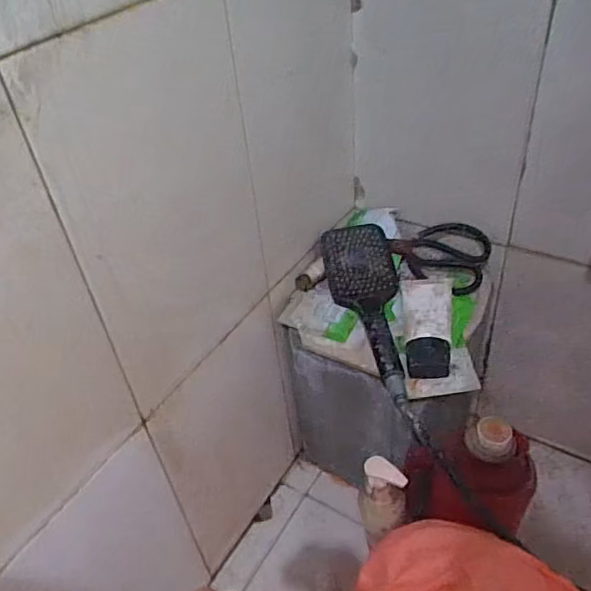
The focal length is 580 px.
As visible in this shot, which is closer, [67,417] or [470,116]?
[67,417]

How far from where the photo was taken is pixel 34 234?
45.4 cm

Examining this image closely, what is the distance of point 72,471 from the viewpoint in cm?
55.9

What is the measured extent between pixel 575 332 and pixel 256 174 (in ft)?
2.025

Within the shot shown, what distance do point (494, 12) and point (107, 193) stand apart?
19.66 inches

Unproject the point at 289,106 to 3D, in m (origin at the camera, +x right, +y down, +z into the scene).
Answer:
(-0.007, -0.226, 0.692)

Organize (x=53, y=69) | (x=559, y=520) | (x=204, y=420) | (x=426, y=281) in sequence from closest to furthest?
(x=53, y=69), (x=204, y=420), (x=426, y=281), (x=559, y=520)

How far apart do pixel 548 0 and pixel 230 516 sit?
0.784 metres

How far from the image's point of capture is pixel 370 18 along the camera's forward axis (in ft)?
2.514

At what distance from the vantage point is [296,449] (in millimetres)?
1009

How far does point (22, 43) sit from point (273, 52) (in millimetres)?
314

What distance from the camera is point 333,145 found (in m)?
0.794

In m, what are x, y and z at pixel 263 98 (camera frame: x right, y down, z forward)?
(-0.036, -0.221, 0.653)

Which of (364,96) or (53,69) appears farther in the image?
(364,96)

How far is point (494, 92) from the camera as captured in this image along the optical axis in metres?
0.726

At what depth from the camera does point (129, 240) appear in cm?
53.9

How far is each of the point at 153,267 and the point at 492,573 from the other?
1.377 ft

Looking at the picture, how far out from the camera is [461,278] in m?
0.818

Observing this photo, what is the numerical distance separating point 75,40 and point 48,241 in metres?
0.155

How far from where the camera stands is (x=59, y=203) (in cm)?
46.4

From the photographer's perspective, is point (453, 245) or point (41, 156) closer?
point (41, 156)

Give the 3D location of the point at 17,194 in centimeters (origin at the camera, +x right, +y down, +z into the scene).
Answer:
(-20.7, -7.5, 43.1)

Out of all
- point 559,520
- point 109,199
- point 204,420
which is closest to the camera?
point 109,199
